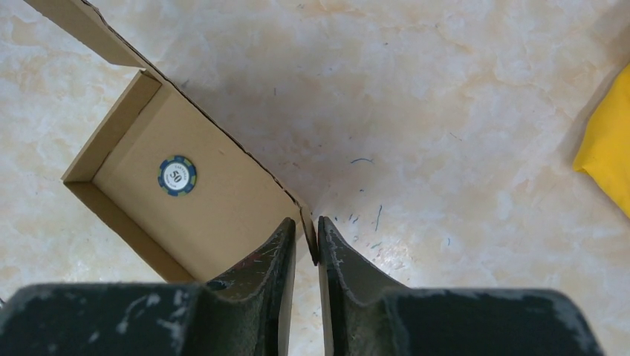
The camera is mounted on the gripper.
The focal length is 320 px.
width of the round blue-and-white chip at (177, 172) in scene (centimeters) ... 4.0
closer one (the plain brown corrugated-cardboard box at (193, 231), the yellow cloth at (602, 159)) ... yellow cloth
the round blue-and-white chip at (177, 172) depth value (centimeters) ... 31.4
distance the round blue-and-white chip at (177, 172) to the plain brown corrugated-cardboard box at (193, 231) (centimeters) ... 6.0
